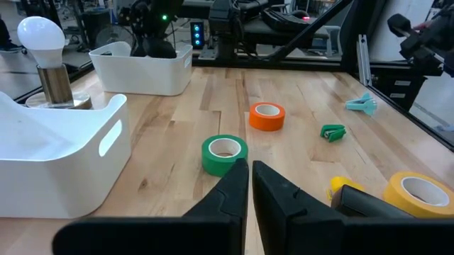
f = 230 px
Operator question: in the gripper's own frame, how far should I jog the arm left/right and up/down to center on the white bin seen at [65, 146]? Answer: 24.1 cm to the left; 7.6 cm down.
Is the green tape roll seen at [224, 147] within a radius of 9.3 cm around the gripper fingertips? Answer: No.
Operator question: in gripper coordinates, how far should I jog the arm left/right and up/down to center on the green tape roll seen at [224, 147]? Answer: 1.7 cm to the left; 7.8 cm down.
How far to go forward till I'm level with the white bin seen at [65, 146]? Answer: 19.6 cm.
